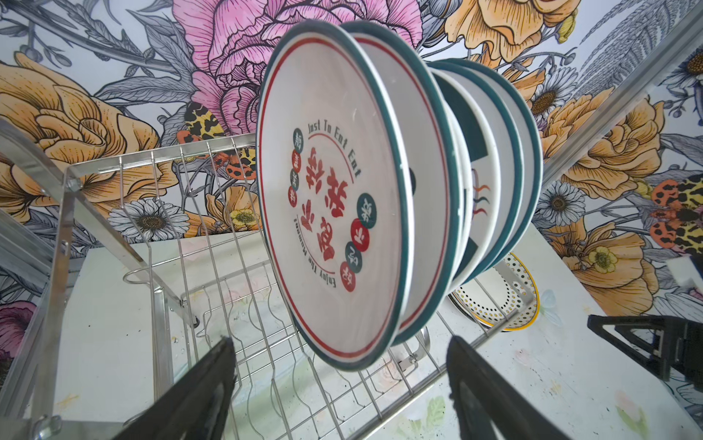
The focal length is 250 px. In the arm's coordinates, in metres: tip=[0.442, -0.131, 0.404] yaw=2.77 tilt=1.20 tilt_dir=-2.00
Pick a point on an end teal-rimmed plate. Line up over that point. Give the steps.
End teal-rimmed plate: at (334, 198)
Going straight down, the gripper lands at: (303, 426)
Offset right in the picture ≈ -0.002 m
Offset up in the picture ≈ 0.090 m
Picture right, in the arm's axes = (cos(yaw), sin(yaw)) = (cos(2.77), sin(2.77)) = (-0.932, 0.363)
Picture up, in the arm's axes = (-sin(yaw), cos(yaw)) = (-0.363, -0.932)
Move = offset right × picture right + offset up × picture up = -0.002 × (-0.932, 0.363) + 0.090 × (-0.363, -0.932) = (-0.031, -0.085) m
Goal = tip + move = (0.442, -0.131) + (-0.031, -0.085) = (0.411, -0.216) m
Length of the move = √((-0.031)² + (-0.085)²) = 0.090 m
Lined up to begin with (within 0.02 m)? 0.090 ≥ 0.02, so no
